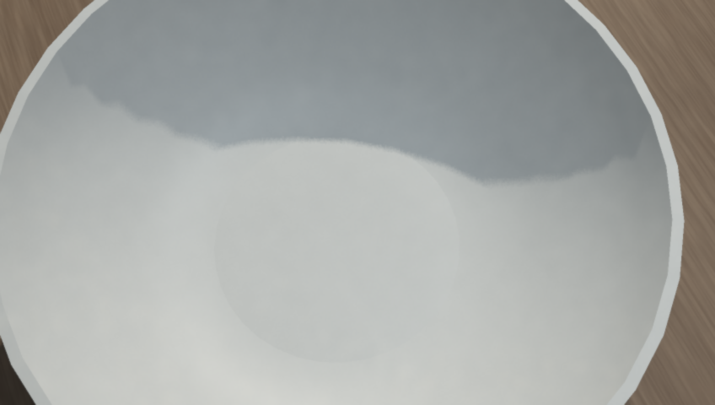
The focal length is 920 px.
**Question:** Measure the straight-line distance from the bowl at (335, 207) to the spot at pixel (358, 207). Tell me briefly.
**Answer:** 0.7 centimetres or so.

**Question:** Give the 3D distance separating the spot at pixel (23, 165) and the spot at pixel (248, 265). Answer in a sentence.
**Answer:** It's about 7.0 centimetres.

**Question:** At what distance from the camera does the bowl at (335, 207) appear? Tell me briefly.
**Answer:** About 28.5 centimetres from the camera.

